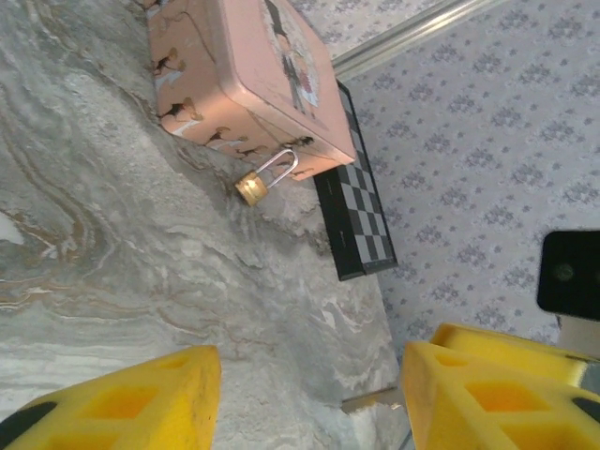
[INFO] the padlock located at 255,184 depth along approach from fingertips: 28.5 centimeters.
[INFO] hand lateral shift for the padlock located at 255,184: Left by 5.4 centimeters.
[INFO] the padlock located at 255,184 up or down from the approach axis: Down.
